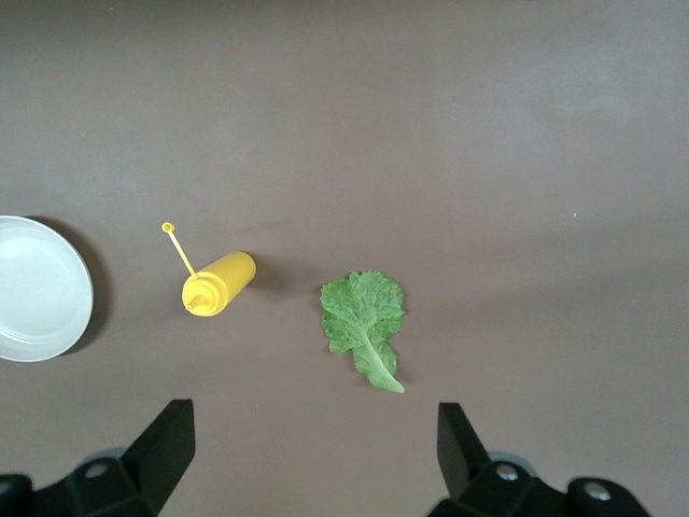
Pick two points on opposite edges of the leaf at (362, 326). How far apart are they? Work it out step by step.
Real span ≈ 13.6 cm
Edges: (362, 273), (362, 373)
Apparent span = 373 - 273 = 100 px
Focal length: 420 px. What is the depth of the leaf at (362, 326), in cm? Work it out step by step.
Distance from the camera = focal length * real span / apparent span = 420 * 13.6 / 100 = 57.1 cm
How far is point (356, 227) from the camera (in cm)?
55.2
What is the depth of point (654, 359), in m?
0.581
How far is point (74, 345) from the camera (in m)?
0.584
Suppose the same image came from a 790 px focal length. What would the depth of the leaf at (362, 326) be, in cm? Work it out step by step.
Distance from the camera = focal length * real span / apparent span = 790 * 13.6 / 100 = 107.4 cm
